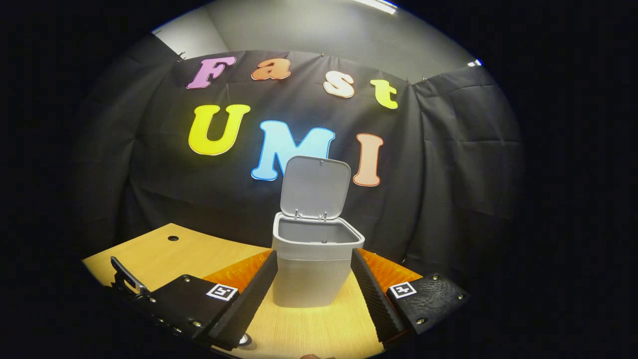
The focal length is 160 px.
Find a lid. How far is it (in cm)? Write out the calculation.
Pixel: (315, 185)
Endpoints: (283, 184), (346, 192)
Apparent size = sqrt((346 - 283)^2 + (192 - 184)^2) = 64 px
Actual size ≈ 20.0 cm
Distance = focal length * actual size / apparent size = 160 * 20.0 / 64 = 50.0 cm
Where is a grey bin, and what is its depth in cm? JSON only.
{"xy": [315, 238], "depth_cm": 50.8}
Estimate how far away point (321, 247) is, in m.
0.281
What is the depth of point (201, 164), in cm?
60.2
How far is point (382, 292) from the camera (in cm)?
6.9
